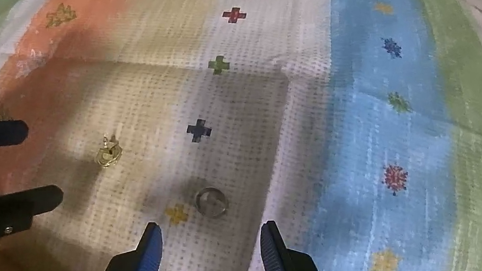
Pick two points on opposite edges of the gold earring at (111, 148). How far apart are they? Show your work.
True size ≈ 2.3 cm
Endpoints: (104, 167), (116, 137)
Apparent size = √((116 - 104)² + (167 - 137)²) = 32 px
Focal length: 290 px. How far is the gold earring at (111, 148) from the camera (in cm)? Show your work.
Distance from the camera = focal length · true size / apparent size = 290 · 2.3 / 32 = 20.8 cm
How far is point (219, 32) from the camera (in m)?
0.22
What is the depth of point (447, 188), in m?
0.16
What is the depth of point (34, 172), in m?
0.19
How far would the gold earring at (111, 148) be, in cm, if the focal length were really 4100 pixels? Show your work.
Distance from the camera = focal length · true size / apparent size = 4100 · 2.3 / 32 = 294.7 cm
